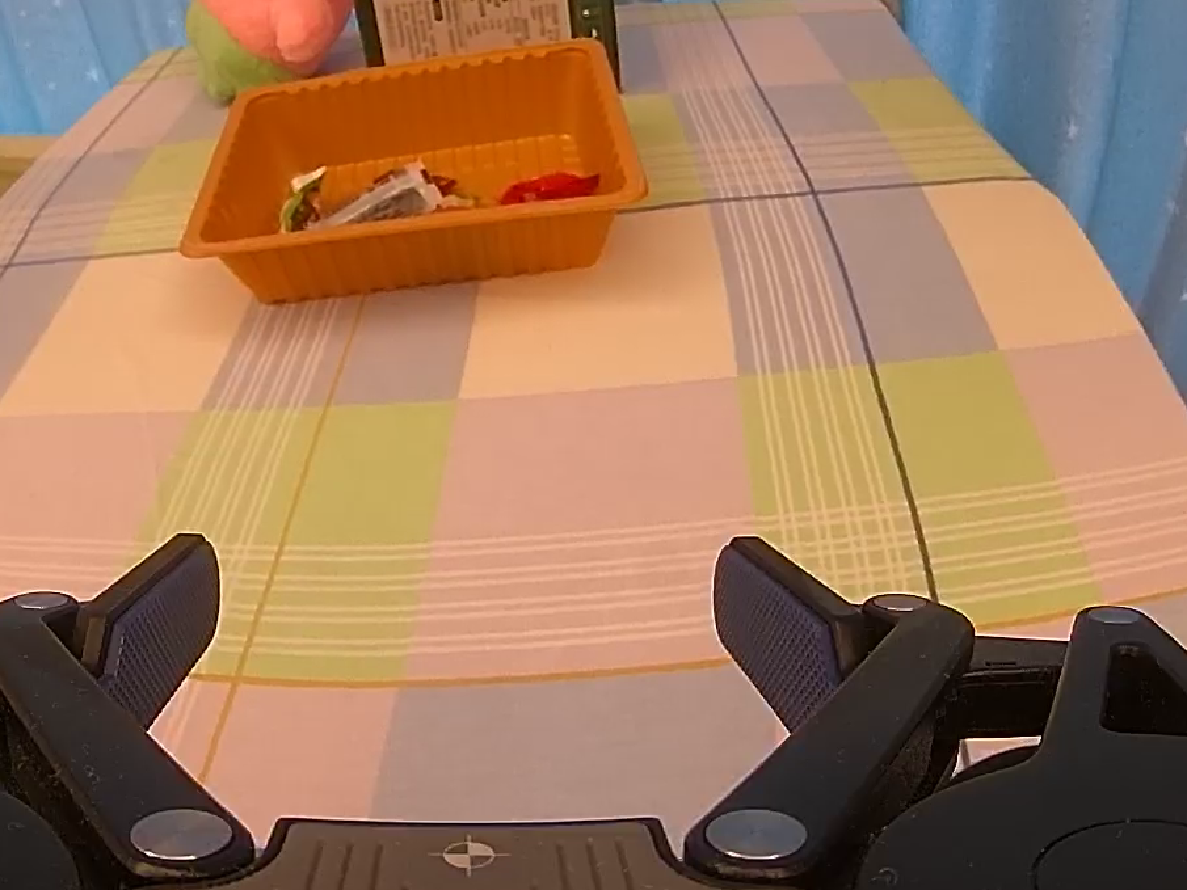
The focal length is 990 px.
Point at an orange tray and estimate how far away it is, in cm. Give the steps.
Pixel: (405, 257)
Opposite edges: (195, 204), (634, 146)
Apparent size = sqrt((634 - 195)^2 + (204 - 146)^2) = 443 px
Physical size ≈ 27.1 cm
Depth = focal length * physical size / apparent size = 990 * 27.1 / 443 = 60.6 cm
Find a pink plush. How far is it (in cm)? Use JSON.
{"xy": [268, 15], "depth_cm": 81.0}
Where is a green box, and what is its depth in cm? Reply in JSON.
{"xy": [491, 8], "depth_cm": 74.4}
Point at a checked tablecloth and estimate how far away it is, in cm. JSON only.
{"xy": [576, 434], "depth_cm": 48.0}
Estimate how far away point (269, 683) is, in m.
0.38
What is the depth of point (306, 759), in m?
0.35
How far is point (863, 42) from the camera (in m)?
0.81
